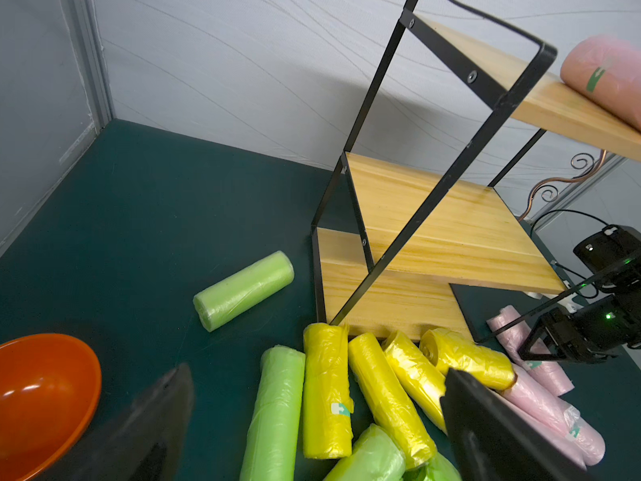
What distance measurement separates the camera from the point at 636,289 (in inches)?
13.25

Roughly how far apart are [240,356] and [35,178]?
420mm

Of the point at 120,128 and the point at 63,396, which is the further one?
the point at 120,128

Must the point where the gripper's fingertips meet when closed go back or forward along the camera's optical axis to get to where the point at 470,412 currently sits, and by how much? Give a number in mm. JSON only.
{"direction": "back", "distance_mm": 17}

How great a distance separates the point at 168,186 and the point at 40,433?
346 mm

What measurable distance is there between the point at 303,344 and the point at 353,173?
234 mm

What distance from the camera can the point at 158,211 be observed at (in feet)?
1.453

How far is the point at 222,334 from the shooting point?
0.359m

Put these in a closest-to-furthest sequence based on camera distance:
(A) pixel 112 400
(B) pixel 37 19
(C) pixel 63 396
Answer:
(C) pixel 63 396 < (A) pixel 112 400 < (B) pixel 37 19

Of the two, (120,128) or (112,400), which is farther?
(120,128)

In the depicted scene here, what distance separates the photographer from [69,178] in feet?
1.404

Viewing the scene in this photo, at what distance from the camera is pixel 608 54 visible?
0.818 feet

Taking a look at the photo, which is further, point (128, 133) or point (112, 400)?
point (128, 133)

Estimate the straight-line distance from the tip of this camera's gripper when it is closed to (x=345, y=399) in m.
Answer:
0.252

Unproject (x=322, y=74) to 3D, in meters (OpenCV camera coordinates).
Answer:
(0.004, -0.314, 0.536)

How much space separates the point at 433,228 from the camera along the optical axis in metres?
0.346

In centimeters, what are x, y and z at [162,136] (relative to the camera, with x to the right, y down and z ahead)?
(-32.9, -20.4, 55.7)

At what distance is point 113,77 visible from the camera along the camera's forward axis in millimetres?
521

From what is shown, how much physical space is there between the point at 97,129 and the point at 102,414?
510mm

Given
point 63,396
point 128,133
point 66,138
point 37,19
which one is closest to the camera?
point 63,396

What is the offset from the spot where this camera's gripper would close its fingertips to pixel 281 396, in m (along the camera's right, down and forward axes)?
(-0.042, 0.111, 0.202)

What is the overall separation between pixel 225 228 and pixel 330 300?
0.697 ft

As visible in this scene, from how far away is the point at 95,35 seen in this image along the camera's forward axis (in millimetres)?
459

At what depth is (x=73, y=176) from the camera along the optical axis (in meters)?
0.433

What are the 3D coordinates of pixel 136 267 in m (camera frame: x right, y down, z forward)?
(-0.258, 0.034, 0.377)

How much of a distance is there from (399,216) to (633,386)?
2.055 ft

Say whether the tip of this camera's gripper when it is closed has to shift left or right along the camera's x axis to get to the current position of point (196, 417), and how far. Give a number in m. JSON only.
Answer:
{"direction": "left", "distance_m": 0.135}
